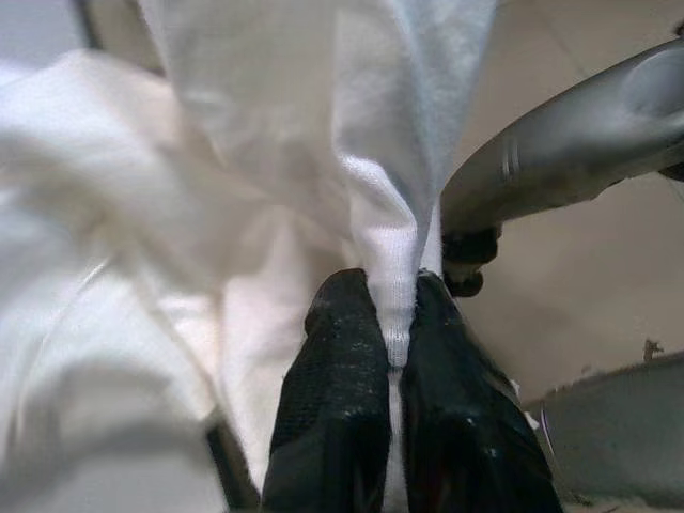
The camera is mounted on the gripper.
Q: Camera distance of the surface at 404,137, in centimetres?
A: 6.6
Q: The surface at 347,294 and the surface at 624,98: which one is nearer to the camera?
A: surface at 347,294
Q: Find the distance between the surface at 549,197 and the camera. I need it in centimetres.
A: 43.8
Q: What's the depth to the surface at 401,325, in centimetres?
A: 7.2
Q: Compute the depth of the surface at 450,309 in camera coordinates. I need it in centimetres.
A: 7.3
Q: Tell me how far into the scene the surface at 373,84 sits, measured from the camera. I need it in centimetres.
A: 6.3
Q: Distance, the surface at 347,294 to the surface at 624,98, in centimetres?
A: 38.3
